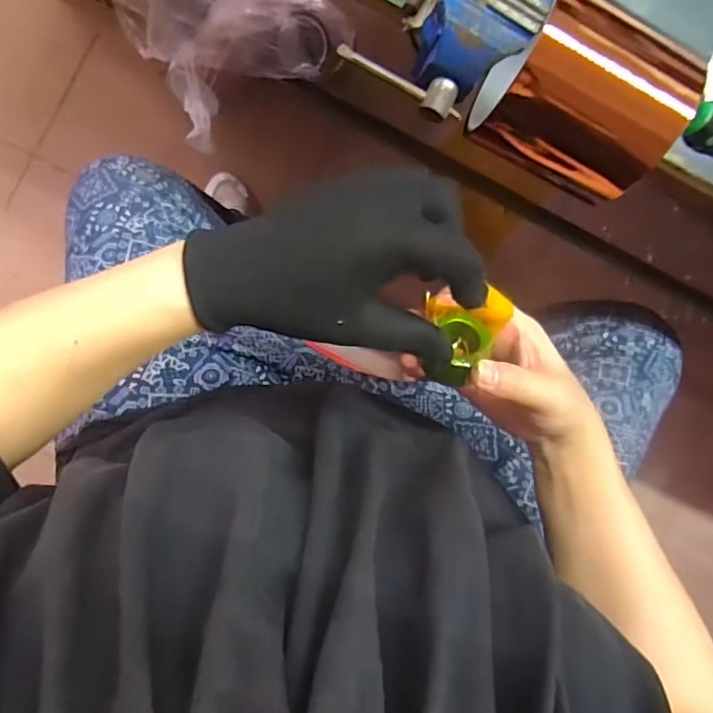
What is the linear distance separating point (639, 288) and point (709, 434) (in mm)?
529

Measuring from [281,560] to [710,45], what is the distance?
42.1cm

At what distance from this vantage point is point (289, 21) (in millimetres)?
762

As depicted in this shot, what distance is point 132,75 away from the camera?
0.969 metres

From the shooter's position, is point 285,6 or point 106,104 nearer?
point 285,6

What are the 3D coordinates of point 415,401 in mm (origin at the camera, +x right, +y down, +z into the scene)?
(57, 43, 524)

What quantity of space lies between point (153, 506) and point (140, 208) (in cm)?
37.2

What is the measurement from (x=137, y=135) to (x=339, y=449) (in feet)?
3.104

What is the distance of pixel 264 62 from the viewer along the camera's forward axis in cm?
77.2

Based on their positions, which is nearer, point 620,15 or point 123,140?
point 620,15

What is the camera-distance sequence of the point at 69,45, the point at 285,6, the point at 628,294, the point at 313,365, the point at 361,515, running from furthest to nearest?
the point at 628,294
the point at 69,45
the point at 285,6
the point at 313,365
the point at 361,515

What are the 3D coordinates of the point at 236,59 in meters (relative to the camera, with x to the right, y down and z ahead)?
(-0.176, -0.435, 0.745)

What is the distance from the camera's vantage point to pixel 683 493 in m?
1.529

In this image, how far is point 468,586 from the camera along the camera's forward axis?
24.0cm

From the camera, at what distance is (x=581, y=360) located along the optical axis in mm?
547

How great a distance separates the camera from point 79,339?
0.256 metres

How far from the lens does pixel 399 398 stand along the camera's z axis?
0.521 metres

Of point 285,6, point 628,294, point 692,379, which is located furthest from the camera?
point 692,379

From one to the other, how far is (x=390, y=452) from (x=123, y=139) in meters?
0.953

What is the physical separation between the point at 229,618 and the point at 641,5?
0.431 m

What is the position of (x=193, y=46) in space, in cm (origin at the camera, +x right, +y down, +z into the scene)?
(-22.5, -42.7, 69.6)

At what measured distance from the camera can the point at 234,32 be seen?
737mm

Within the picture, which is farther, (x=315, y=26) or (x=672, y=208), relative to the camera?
(x=672, y=208)
